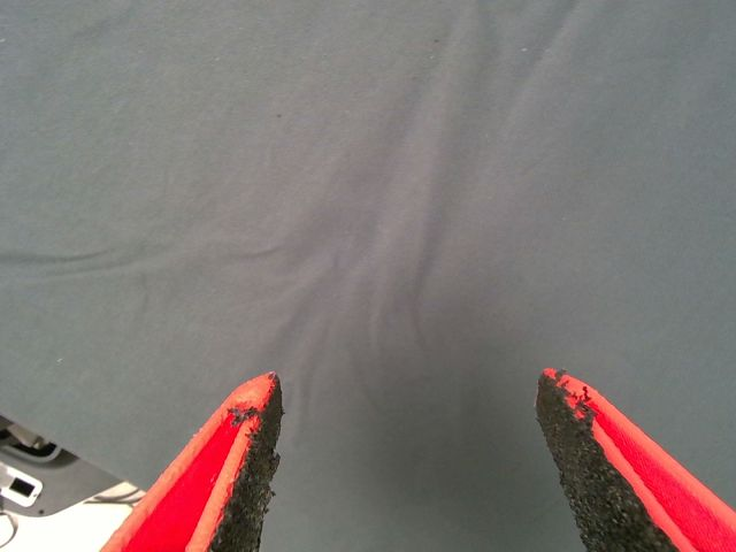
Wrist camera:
please estimate depth for point (359, 86)
(Unit: cm) 18.7
What's the range from the camera to point (535, 464), in cm? 22.1
Is it point (637, 406) or point (25, 144) that's farther from the camera? point (637, 406)
What distance is there between point (637, 406) and point (25, 144), in cm? 30.5
